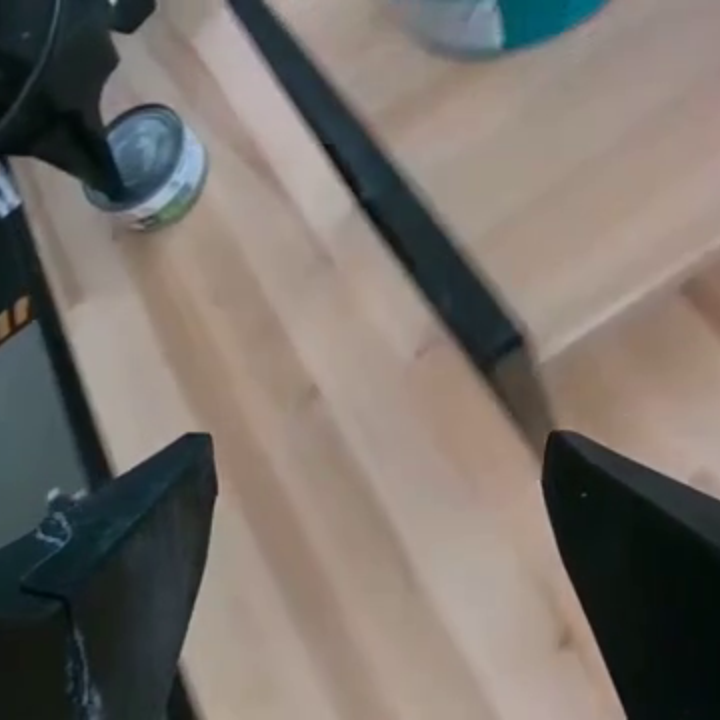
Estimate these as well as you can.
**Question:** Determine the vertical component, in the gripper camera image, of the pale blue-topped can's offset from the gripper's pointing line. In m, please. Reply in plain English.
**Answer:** In the gripper frame, the vertical correction needed to align with the pale blue-topped can is 0.081 meters up.

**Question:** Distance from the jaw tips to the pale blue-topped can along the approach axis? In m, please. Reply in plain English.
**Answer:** The remaining forward travel before the fingers are even with the pale blue-topped can is 0.139 meters.

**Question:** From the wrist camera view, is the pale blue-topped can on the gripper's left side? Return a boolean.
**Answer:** false

